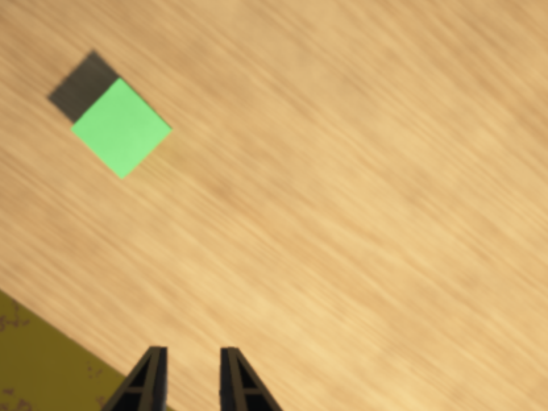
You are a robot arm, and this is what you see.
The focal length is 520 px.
How much should the claw move across and up or down to aim at the block?

Left: 5.5 cm, up: 4.2 cm.

fingers to the point at (323,389) how far

38.8 cm.

Gripper needs to face the point at (312,49). What's the shift across and up/down?

Right: 9.6 cm, up: 10.4 cm.

Does the point at (165,220) appear on the left or right relative to the tool tip?

Left.

